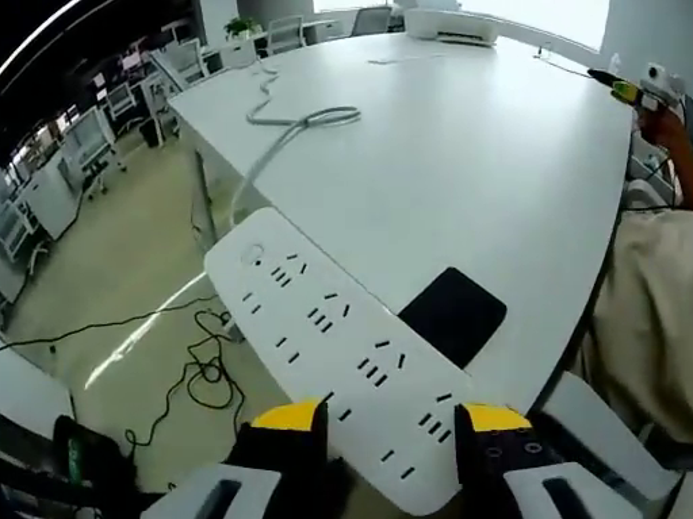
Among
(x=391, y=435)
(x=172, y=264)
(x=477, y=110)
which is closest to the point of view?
(x=391, y=435)

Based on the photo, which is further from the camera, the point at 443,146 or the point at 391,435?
the point at 443,146

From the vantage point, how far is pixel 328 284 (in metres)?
0.169

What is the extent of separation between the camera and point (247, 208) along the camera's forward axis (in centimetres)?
27.2

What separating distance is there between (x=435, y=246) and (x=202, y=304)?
1150mm

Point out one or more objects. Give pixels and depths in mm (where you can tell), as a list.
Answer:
- white table (475, 165): 253 mm
- long white power strip (326, 354): 143 mm
- white printer (451, 25)
- round switch (252, 256): 193 mm

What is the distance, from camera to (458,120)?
0.323 m

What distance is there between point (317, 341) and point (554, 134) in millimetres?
418

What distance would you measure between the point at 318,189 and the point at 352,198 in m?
0.035

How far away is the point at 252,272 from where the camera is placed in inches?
7.26

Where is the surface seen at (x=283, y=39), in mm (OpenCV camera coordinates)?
(-818, -2488, 2468)

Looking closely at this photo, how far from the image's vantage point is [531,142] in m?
0.283

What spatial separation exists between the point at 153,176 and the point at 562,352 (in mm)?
2805

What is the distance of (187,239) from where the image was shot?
138.6 centimetres

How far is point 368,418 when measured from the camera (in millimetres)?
120

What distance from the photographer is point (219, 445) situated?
743 mm

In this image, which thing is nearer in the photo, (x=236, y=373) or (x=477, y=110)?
(x=477, y=110)

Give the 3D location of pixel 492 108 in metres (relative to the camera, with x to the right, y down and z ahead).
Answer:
(0.216, -0.240, 0.355)
